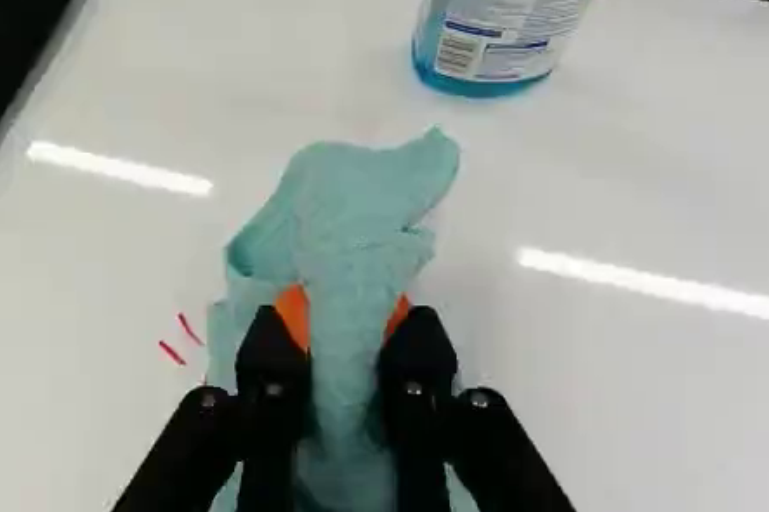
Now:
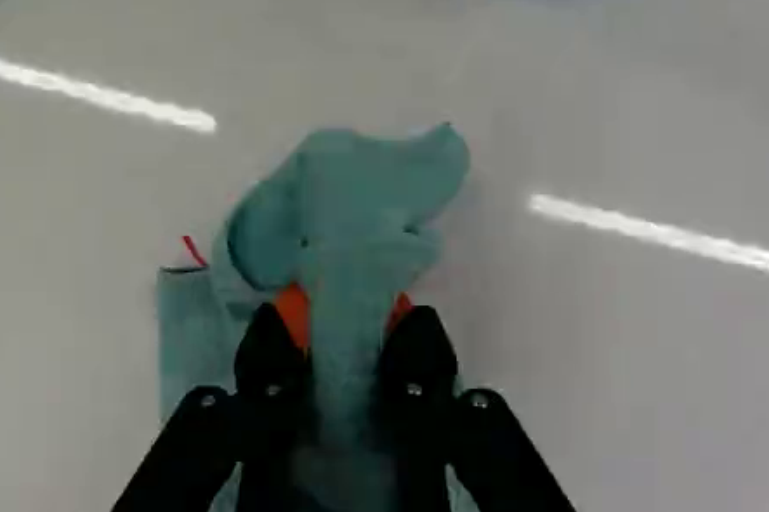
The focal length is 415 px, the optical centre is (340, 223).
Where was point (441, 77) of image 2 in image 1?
hidden
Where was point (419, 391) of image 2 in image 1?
on the gripper
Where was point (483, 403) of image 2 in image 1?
on the gripper
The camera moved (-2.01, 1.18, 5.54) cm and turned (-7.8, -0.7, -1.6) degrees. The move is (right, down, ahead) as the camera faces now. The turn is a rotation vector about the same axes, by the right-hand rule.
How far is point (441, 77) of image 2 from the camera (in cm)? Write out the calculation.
Same point in image 1: hidden, so can't triangulate
Depth by eye ≈ 24.3 cm
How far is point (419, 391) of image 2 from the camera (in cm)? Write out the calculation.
Same point in image 1: it moves with the camera, so can't triangulate
Depth by eye ≈ 11.4 cm
